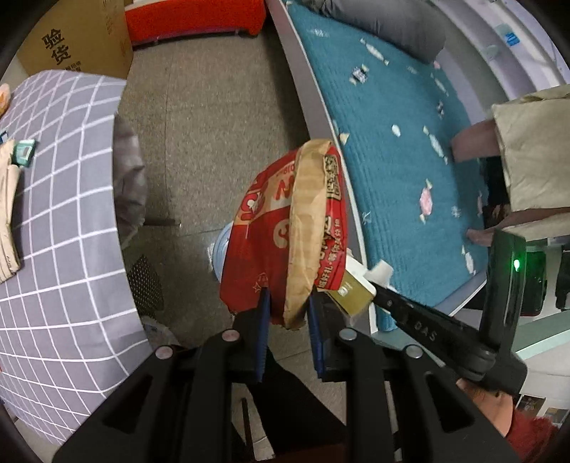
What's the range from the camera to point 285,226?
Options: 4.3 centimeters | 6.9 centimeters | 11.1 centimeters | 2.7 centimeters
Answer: 11.1 centimeters
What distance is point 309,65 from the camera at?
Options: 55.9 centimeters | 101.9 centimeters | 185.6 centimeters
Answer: 55.9 centimeters
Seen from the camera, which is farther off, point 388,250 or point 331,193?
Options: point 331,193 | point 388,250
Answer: point 388,250
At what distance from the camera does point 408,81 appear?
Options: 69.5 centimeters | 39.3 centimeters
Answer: 69.5 centimeters
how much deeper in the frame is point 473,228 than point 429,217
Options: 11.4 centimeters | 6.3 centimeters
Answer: 11.4 centimeters
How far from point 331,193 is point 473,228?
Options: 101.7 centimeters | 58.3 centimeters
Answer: 101.7 centimeters
